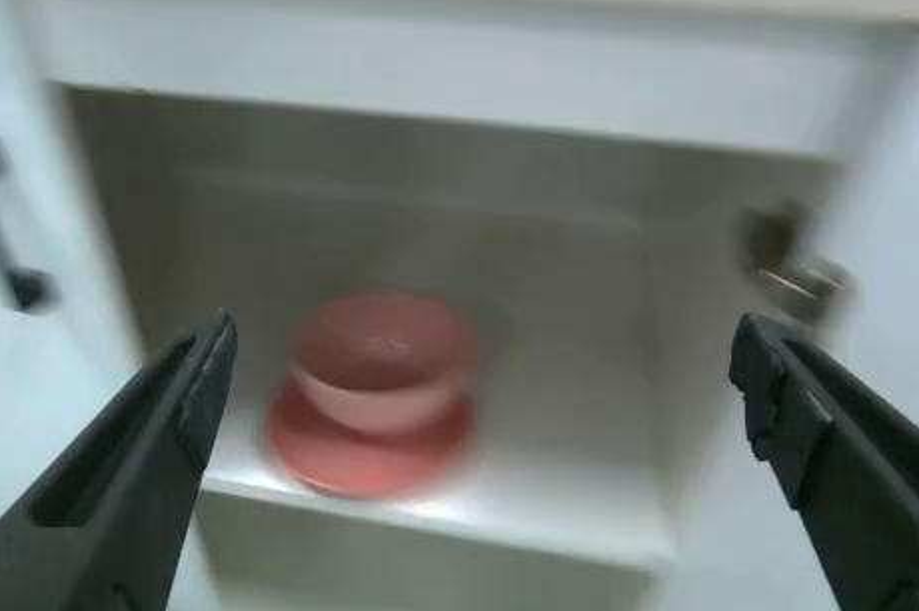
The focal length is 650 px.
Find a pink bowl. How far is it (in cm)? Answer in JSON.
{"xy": [386, 344], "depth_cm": 56.9}
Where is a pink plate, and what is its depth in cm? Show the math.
Pixel: (350, 464)
Opposite edges: (267, 435), (462, 451)
Apparent span = √((462 − 267)² + (451 − 435)²) = 196 px
Physical span ≈ 15.4 cm
Distance from the camera = focal length × physical span ÷ apparent span = 650 × 15.4 ÷ 196 = 51.1 cm
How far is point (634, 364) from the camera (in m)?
0.603
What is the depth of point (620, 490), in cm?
49.6
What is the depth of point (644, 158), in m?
0.750
